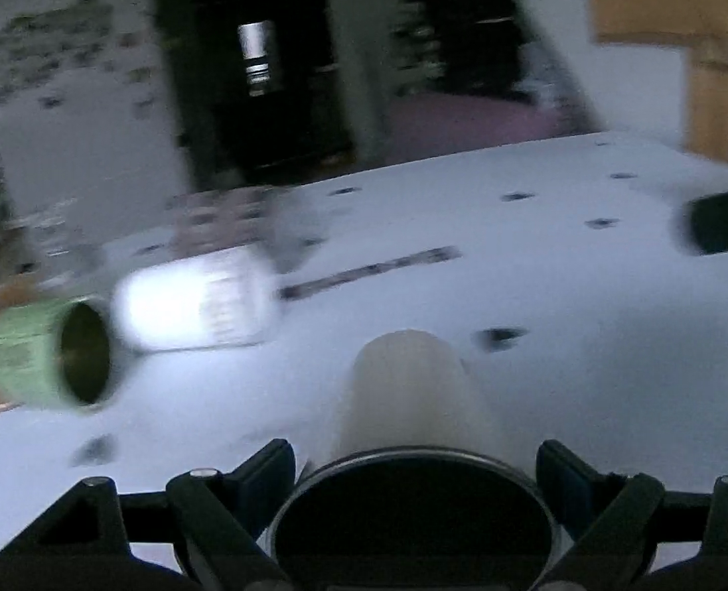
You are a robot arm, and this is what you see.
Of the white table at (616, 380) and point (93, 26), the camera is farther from point (93, 26).
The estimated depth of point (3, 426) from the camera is 10.7 in.
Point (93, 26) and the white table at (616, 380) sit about 111.6 in from each other.
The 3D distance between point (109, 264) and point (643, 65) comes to 31.8 in.
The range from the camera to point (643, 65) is 24.9 in.
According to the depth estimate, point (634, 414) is 7.7 in from the camera.
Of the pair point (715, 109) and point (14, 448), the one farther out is point (715, 109).
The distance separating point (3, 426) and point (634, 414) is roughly 15.3 in.
